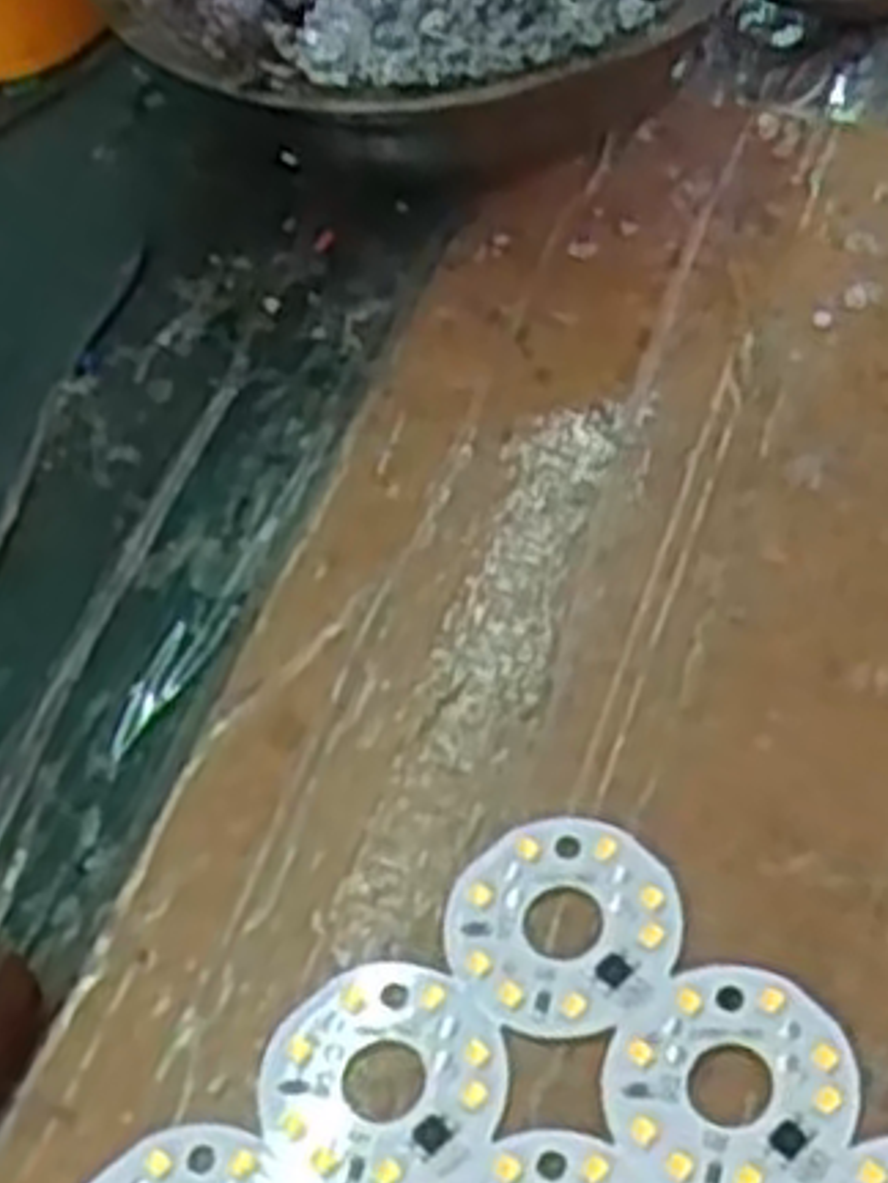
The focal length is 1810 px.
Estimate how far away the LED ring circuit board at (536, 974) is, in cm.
23.9
